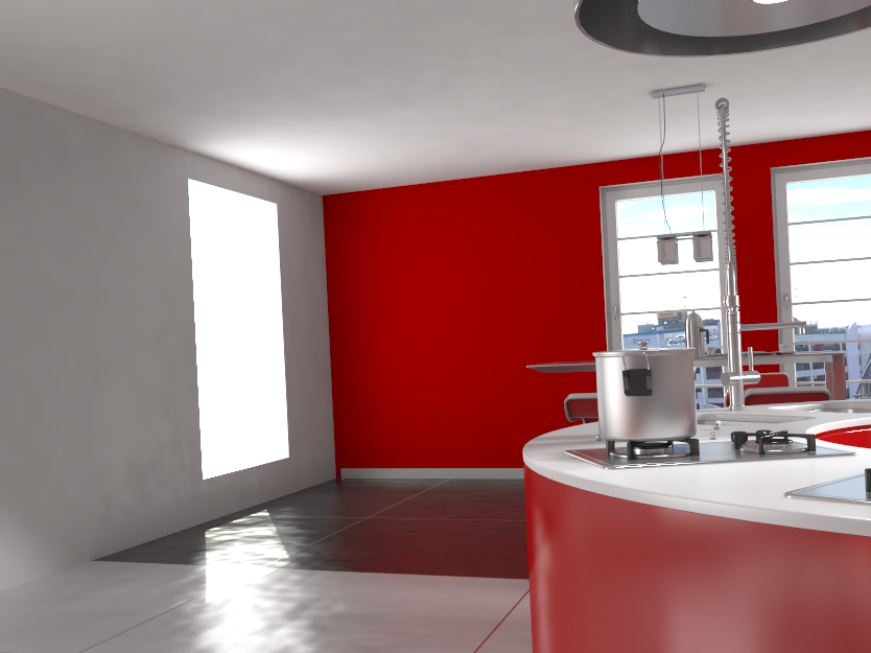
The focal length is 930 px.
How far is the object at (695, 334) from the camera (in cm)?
549.5
